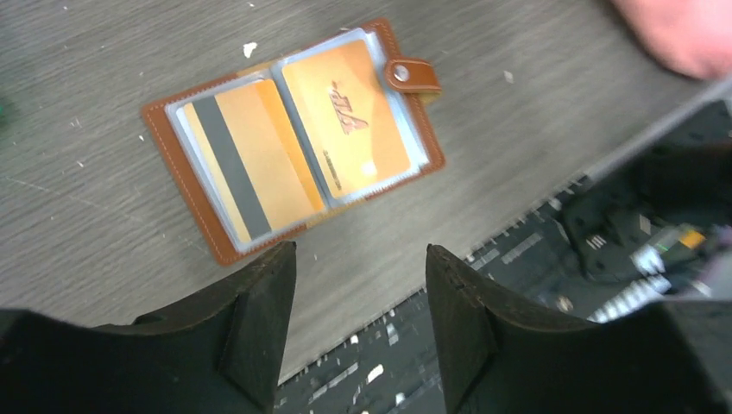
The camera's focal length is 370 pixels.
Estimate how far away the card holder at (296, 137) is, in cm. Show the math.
Actual span ≈ 16.7 cm
Edge pixels: (179, 188), (435, 75)
Span in the image = √((435 − 179)² + (188 − 75)²) = 280 px
Depth = focal length × actual span ÷ span in the image = 370 × 16.7 ÷ 280 = 22.1 cm
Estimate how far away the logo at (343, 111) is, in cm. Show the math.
Actual span ≈ 2.7 cm
Edge pixels: (329, 93), (357, 129)
Span in the image = √((357 − 329)² + (129 − 93)²) = 46 px
Depth = focal length × actual span ÷ span in the image = 370 × 2.7 ÷ 46 = 21.7 cm
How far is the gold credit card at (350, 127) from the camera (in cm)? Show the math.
Actual span ≈ 8.4 cm
Edge pixels: (322, 53), (372, 183)
Span in the image = √((372 − 322)² + (183 − 53)²) = 139 px
Depth = focal length × actual span ÷ span in the image = 370 × 8.4 ÷ 139 = 22.4 cm
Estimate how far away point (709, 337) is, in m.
0.03
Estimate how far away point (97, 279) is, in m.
0.21
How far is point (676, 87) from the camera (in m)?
0.32
